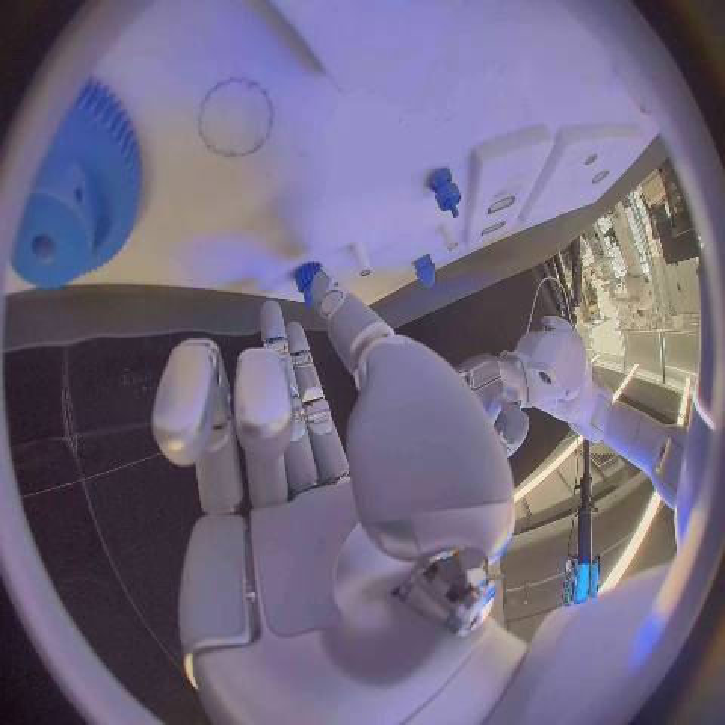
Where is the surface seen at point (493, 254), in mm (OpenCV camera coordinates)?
(209, -131, 251)

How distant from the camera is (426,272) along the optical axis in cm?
19.4

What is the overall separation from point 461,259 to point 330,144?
235 millimetres

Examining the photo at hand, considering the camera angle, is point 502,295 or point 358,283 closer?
point 358,283

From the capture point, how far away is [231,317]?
17.0 centimetres

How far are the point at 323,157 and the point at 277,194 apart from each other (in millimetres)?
24

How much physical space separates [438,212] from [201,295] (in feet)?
0.573

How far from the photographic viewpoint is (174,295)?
0.098 m

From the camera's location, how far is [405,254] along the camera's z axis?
17.9cm

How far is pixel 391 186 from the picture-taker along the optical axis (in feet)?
0.301

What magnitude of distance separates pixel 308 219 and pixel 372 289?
0.492 feet

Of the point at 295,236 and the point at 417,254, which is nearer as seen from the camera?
the point at 295,236

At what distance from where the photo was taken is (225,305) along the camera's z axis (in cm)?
14.5

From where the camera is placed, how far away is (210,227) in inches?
2.81

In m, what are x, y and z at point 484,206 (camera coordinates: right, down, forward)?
(0.093, -0.090, 0.113)

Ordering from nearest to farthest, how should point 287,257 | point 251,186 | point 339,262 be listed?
1. point 251,186
2. point 287,257
3. point 339,262

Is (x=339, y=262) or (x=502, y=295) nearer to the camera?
(x=339, y=262)

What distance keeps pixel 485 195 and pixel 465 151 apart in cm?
3.9

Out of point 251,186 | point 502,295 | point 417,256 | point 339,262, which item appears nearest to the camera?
point 251,186

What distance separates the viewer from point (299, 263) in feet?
0.438

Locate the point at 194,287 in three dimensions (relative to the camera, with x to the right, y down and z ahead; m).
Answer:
(-0.103, -0.038, 0.104)

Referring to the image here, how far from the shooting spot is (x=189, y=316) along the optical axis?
0.432ft

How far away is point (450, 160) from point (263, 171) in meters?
0.092
